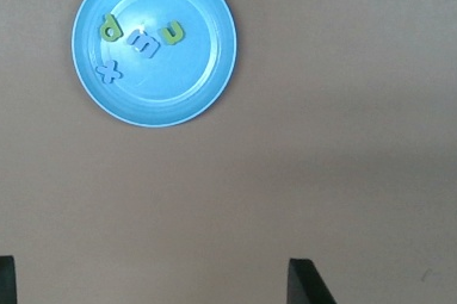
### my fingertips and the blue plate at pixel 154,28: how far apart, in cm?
Around 44.3 centimetres.

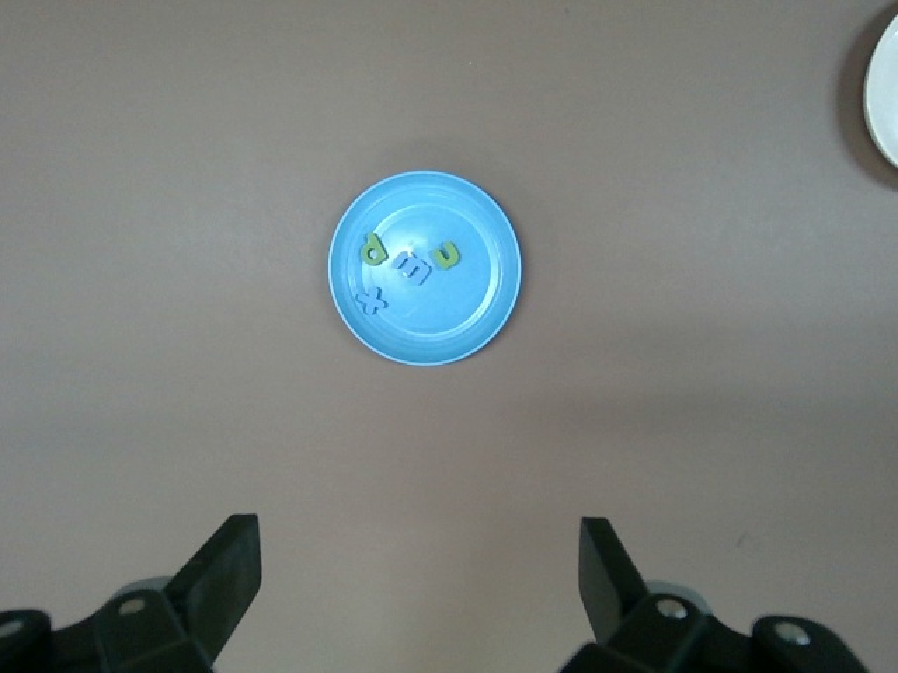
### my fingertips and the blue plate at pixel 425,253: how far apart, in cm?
Around 44.4 centimetres.

